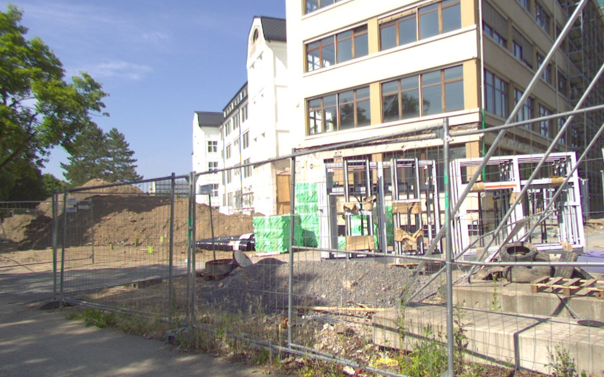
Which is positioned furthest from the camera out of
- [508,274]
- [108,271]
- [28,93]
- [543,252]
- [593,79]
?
[28,93]

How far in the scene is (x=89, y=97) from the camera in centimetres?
2456

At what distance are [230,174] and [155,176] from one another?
7239cm

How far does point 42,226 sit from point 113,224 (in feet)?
24.0

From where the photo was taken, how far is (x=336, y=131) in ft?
116

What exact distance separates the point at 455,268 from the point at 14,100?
25.8 meters

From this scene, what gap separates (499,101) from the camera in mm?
31017

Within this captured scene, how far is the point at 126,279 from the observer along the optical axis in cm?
1137

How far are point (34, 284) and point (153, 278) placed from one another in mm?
2885

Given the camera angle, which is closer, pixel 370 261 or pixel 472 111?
pixel 370 261

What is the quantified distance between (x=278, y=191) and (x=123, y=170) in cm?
4691

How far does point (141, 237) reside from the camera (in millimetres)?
21712

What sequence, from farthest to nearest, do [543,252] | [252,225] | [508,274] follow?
[252,225] → [508,274] → [543,252]

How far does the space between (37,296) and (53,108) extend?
1497 centimetres

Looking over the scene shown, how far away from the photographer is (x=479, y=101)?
2338cm

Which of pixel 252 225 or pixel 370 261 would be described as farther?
pixel 252 225

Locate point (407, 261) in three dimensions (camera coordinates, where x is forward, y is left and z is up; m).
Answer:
(9.68, -2.29, -1.55)

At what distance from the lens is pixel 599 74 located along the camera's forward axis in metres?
5.34

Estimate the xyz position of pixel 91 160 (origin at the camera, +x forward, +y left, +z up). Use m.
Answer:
(80.49, 36.53, 4.66)

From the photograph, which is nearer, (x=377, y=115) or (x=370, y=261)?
(x=370, y=261)

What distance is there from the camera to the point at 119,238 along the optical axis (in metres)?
21.5

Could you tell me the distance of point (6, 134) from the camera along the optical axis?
942 inches

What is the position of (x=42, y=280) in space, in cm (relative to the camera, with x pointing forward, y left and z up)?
(1203, 674, -233)
